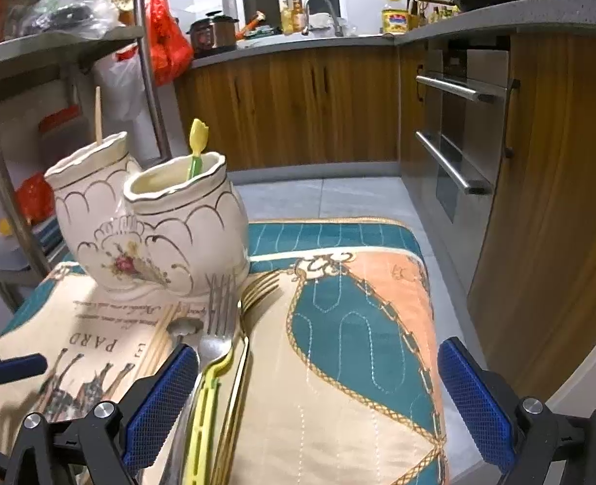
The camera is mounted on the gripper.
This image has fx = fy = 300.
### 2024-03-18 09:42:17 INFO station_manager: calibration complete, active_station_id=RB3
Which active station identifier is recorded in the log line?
The active station identifier recorded is RB3.

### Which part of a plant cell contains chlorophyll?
The chloroplast

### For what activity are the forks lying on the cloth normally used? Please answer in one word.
Eating

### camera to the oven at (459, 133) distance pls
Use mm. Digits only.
668

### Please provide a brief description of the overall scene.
The scene shows a kitchen with wood-grain cabinets, a grey countertop and stainless steel built-in appliances. In the foreground, cutlery and decorated ceramic containers rest on a colourful printed cloth. Two dark gripper fingers with blue pads are visible at the lower edges.

